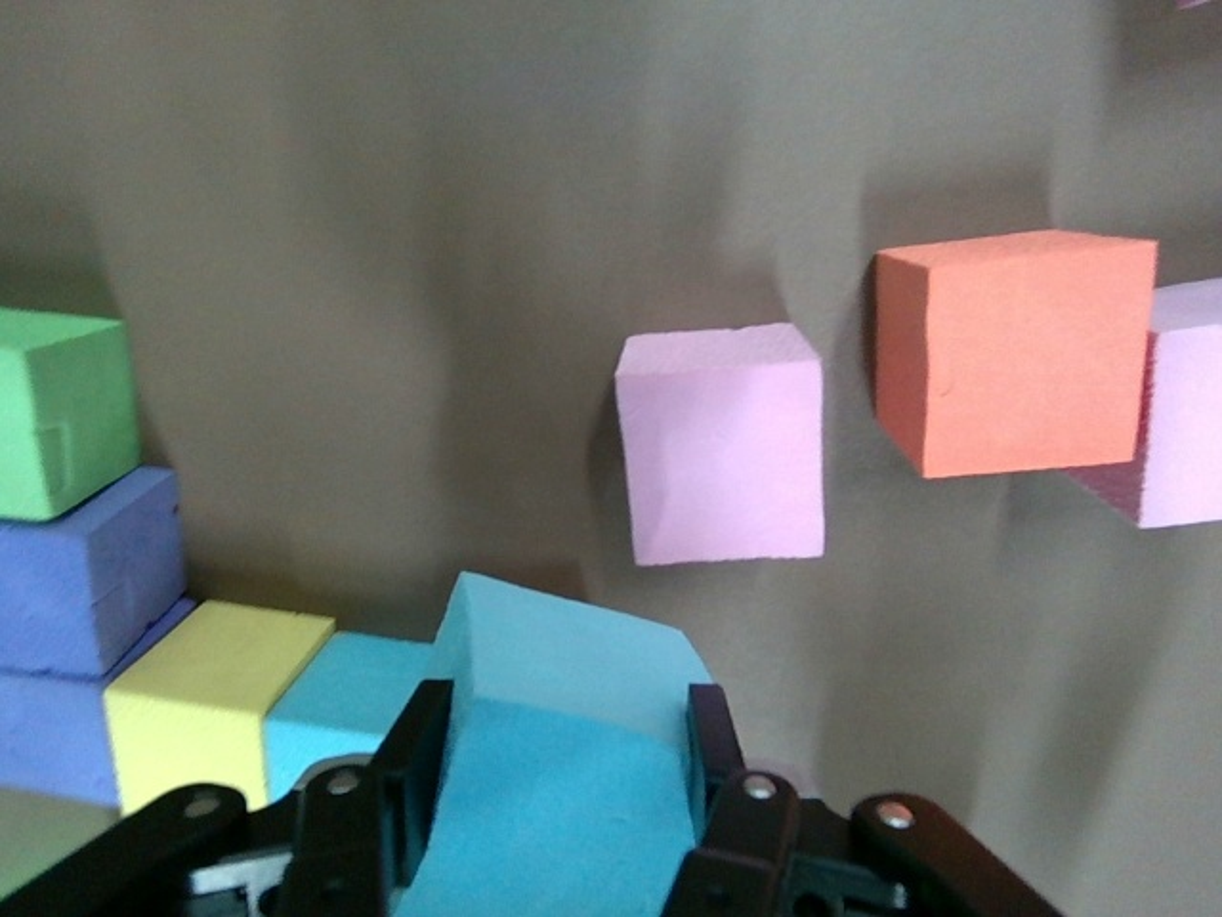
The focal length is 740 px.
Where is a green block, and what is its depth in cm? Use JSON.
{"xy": [58, 411], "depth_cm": 24.8}
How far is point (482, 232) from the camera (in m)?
0.264
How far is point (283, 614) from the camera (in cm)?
32.3
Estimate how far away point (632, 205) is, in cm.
25.7
